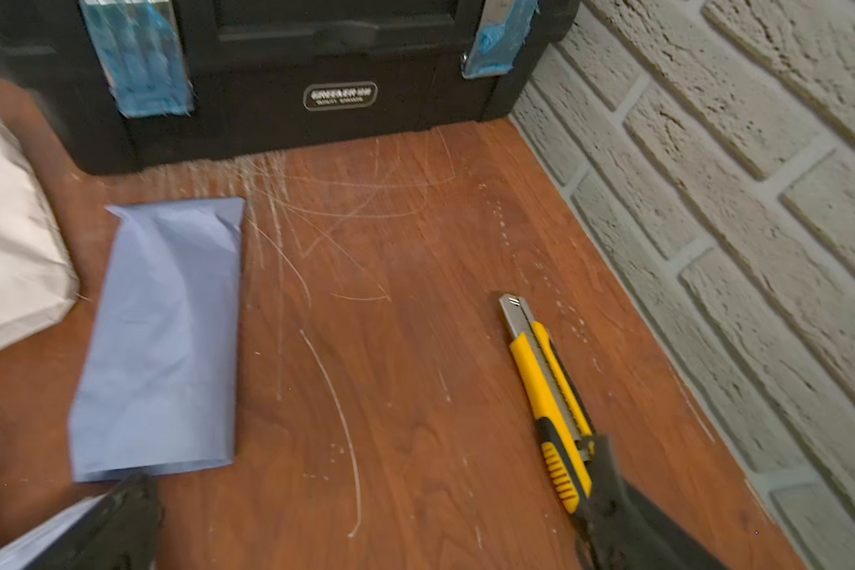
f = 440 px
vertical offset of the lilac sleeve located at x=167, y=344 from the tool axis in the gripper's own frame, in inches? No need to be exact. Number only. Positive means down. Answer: +3
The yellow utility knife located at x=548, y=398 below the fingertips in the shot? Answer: no
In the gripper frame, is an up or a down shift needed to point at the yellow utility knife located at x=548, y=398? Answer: down
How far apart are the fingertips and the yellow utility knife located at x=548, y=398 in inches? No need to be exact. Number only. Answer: 9
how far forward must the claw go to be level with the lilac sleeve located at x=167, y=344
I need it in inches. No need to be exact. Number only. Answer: 5
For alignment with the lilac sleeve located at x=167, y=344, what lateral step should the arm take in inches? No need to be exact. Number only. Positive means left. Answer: +5
